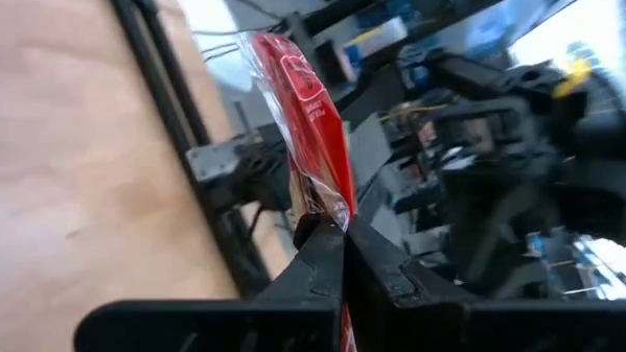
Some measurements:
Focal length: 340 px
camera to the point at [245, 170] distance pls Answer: 508mm.
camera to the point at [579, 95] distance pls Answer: 282mm.
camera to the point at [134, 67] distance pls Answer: 493mm.
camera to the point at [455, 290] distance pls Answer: 61mm.
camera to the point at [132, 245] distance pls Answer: 396mm.
